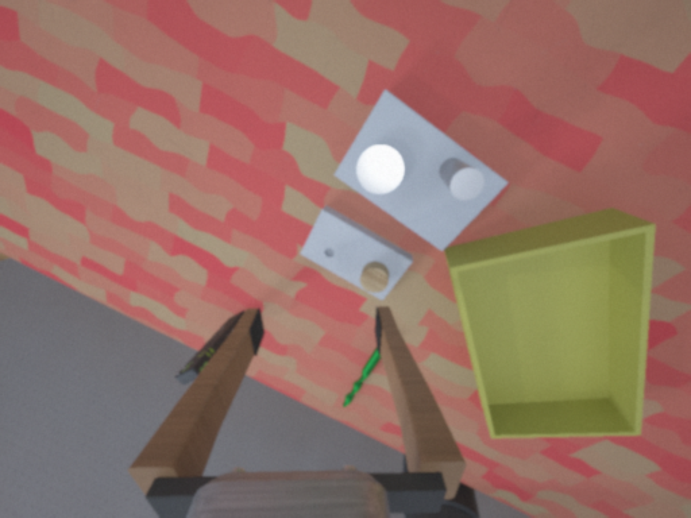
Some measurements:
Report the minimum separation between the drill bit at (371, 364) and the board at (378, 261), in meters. 0.043
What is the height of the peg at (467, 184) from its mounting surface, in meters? 0.045
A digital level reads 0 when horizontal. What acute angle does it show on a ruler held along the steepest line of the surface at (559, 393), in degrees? 1
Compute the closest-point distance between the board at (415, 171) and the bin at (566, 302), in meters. 0.005
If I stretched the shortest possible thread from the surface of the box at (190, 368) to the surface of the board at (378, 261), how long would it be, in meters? 0.097
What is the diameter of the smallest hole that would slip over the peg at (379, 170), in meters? 0.028
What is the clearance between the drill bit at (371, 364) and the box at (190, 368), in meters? 0.120
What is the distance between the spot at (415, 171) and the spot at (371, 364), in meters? 0.174
